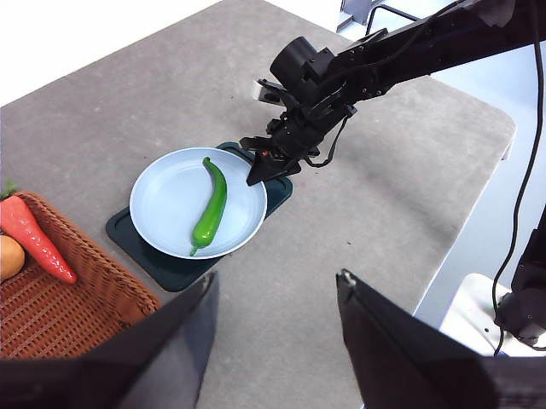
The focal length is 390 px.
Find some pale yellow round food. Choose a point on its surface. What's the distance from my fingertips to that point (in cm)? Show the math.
Where the fingertips would meet: at (279, 283), depth ~ 13.3 cm
Pale yellow round food: at (12, 253), depth ~ 48.0 cm
Ahead = object depth - fingertip depth = 48.0 - 13.3 = 34.7 cm
Right of the fingertips ~ -32.9 cm
Down from the fingertips ~ 3.3 cm
Total distance = sqrt(ahead**2 + right**2 + down**2) = sqrt(34.7**2 + (-32.9)**2 + 3.3**2) = 47.9 cm
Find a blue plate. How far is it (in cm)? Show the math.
Position in the image: (171, 192)
Edge pixels: (130, 203), (266, 203)
Apparent size = 266 - 130 = 136 px
Actual size ~ 20.4 cm
Depth = focal length * actual size / apparent size = 390 * 20.4 / 136 = 58.5 cm
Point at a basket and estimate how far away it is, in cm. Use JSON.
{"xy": [52, 319], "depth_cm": 47.6}
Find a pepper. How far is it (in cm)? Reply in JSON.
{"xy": [206, 229], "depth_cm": 56.1}
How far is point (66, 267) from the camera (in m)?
0.498
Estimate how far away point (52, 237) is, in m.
0.512
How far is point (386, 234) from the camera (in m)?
0.615
